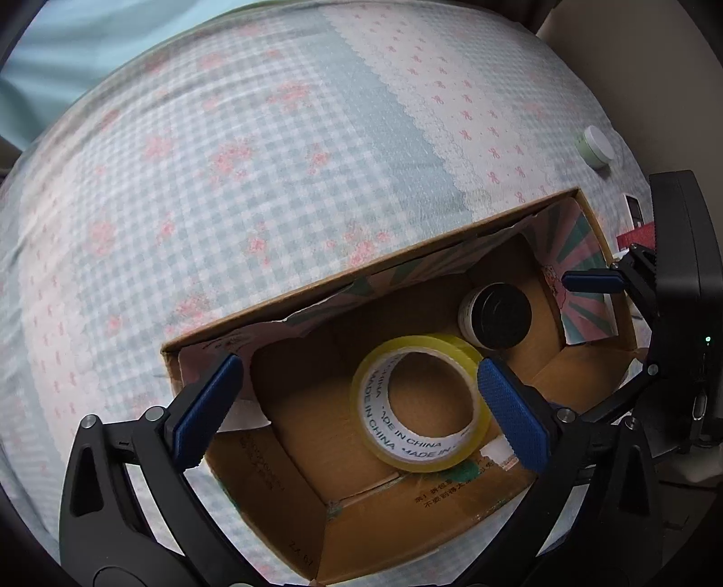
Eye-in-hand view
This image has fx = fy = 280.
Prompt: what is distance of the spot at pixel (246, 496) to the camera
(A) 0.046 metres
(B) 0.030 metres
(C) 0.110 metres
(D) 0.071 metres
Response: (C)

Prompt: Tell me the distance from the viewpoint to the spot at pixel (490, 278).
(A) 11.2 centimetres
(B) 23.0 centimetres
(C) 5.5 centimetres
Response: (B)

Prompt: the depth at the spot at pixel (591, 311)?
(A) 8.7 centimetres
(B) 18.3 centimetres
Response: (B)

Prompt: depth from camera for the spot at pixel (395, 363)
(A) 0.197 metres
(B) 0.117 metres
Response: (A)

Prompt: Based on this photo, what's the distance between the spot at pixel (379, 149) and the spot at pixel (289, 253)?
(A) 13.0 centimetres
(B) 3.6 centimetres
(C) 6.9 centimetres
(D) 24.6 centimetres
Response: (A)

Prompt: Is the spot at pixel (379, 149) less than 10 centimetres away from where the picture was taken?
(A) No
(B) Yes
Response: (A)

